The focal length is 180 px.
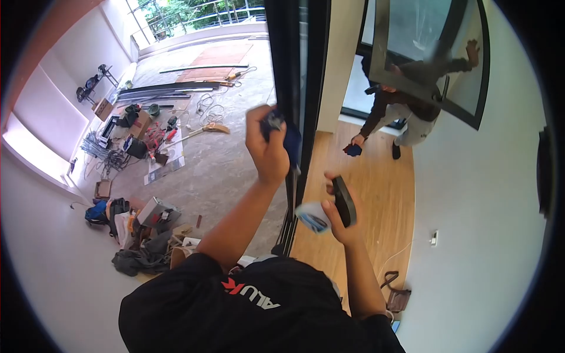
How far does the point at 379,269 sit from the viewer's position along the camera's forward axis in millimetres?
1188

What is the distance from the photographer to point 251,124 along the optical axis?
10.67 inches

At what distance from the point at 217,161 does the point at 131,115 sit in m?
1.559

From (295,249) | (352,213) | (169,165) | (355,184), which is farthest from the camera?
(169,165)

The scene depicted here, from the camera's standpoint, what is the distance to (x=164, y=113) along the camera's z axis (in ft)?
7.506

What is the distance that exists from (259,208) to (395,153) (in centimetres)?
177.4

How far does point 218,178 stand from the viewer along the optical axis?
5.957ft

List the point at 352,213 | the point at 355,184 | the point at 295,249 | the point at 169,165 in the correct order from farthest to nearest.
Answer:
the point at 169,165
the point at 355,184
the point at 295,249
the point at 352,213

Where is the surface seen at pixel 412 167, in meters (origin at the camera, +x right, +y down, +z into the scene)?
(1.466, -0.065, 1.529)

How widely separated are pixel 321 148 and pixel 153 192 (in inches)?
76.25

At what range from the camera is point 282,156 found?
0.916 ft

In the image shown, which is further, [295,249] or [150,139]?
[150,139]

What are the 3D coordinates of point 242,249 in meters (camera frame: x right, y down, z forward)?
(-0.070, 0.163, 0.360)

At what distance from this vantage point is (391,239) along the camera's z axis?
1.281m

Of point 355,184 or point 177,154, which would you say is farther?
point 177,154

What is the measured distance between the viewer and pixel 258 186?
1.049 feet

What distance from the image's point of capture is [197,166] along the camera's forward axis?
75.16 inches

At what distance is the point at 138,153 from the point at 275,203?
1.981 meters

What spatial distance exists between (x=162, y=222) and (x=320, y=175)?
1559 millimetres

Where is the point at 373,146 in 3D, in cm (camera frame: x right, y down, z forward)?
(99.9, -26.9, 163.5)

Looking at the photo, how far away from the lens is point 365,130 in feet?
4.144

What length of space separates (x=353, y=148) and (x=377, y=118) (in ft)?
1.043
